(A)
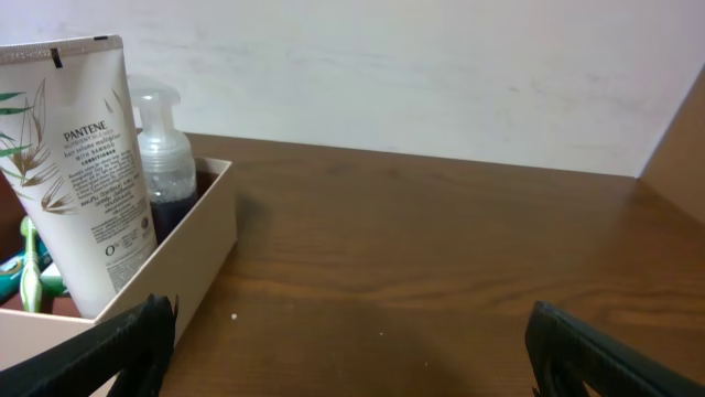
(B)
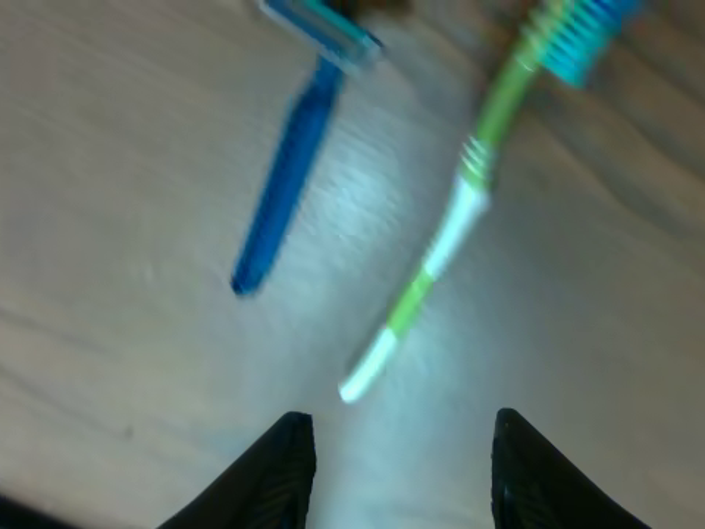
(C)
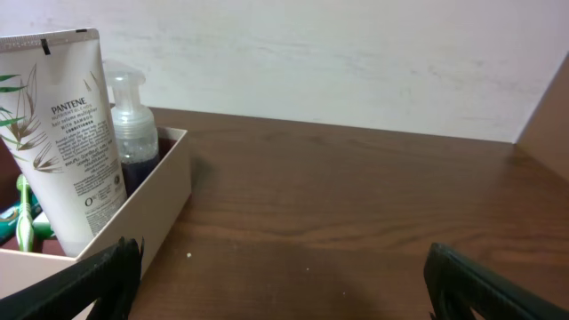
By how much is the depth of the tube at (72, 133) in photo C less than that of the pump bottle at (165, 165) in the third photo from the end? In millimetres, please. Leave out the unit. 84
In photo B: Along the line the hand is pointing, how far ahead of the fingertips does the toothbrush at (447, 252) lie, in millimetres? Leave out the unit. 81
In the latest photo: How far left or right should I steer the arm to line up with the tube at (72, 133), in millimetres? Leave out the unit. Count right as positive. -133
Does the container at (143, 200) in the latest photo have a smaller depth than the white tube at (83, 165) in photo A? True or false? false
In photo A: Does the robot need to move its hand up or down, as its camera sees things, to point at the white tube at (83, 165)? up
